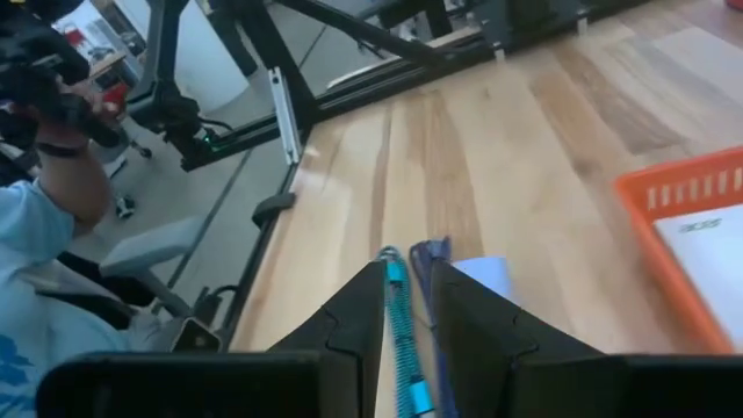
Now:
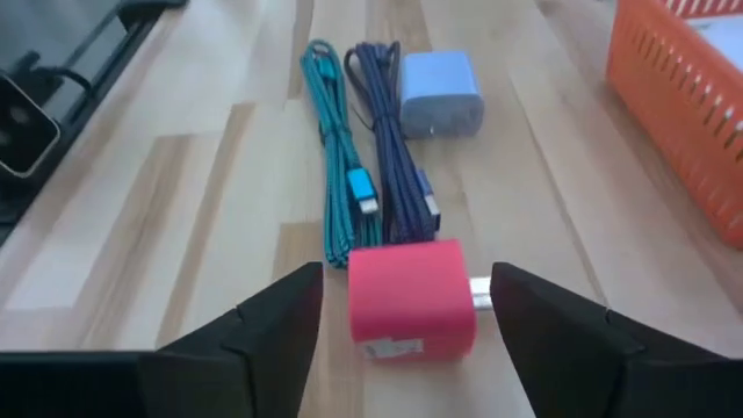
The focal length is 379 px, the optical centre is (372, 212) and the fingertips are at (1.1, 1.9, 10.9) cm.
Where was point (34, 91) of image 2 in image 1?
[206, 315]
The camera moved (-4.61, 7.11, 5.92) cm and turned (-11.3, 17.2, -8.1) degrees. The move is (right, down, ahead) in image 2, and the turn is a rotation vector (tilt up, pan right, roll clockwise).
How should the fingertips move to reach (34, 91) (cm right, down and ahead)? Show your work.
In image 1: (206, 315)
Lens distortion: small
With the camera's turn undone = (206, 315) rotated by (11.3, -17.2, 8.1) degrees = (42, 213)
Parallax in y = 213 - 91 = 122 px
Pixels from centre = 213 - 212 = 1 px
Depth = (focal length · move down - pixels from centre · move ahead) / parallax = (379 · 7.11 - 1 · 5.92) / 122 = (2694.69 - 5.92) / 122 = 2688.77 / 122 = 22.0 cm
Right of the camera ≈ -19.9 cm
Down from the camera ≈ -7.1 cm
From the fingertips = (right, down, depth) - fingertips = (-19.9, -7.1, 22.0) - (1.1, 1.9, 10.9) = (-21.0, -9.0, 11.1) cm
Would the fingertips close on that exact spot? no
